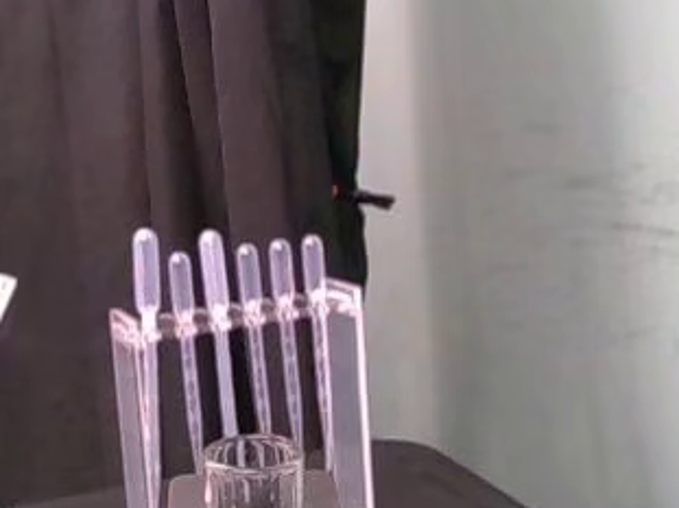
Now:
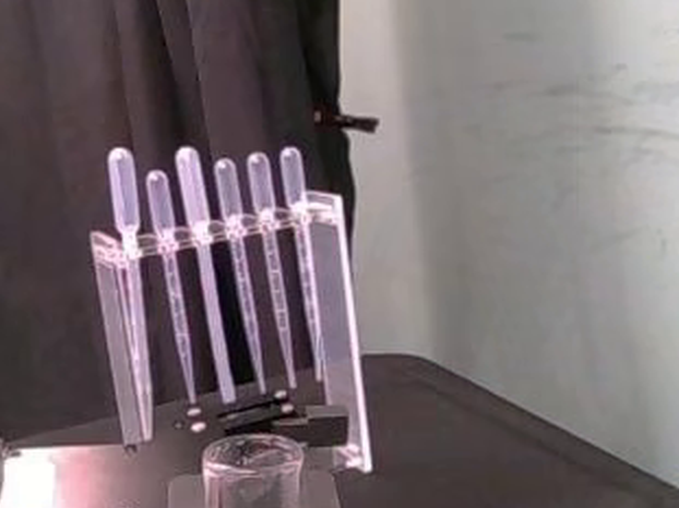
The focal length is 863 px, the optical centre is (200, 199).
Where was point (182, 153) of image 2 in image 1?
[205, 236]
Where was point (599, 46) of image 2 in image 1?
[619, 144]
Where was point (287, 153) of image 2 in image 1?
[308, 241]
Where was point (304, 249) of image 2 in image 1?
[320, 338]
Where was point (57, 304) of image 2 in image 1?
[63, 361]
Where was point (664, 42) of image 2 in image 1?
out of view
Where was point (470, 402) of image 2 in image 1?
[477, 498]
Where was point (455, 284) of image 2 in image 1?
[463, 366]
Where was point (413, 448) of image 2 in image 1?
out of view
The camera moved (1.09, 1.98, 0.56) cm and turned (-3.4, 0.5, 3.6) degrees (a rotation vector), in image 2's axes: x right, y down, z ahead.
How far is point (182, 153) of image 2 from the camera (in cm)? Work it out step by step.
Match in image 1: (205, 236)
Lens distortion: small
With the camera's turn undone = (205, 236) rotated by (3.4, -0.5, -3.6) degrees = (198, 185)
Disparity in y = 185 - 153 = 32 px
Pixels from centre = 185 - 199 = -14 px
Depth = (focal length * move down - pixels from centre * move ahead) / disparity = (863 * 1.98 - (-14) * 0.56) / 32 = (1708.74 - (-7.84)) / 32 = 1716.58 / 32 = 53.6 cm
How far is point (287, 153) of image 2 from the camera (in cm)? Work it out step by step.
Match in image 1: (308, 241)
Lens distortion: small
With the camera's turn undone = (308, 241) rotated by (3.4, -0.5, -3.6) degrees = (301, 183)
Disparity in y = 183 - 153 = 30 px
Pixels from centre = 183 - 199 = -16 px
Depth = (focal length * move down - pixels from centre * move ahead) / disparity = (863 * 1.98 - (-16) * 0.56) / 30 = (1708.74 - (-8.96)) / 30 = 1717.7 / 30 = 57.3 cm
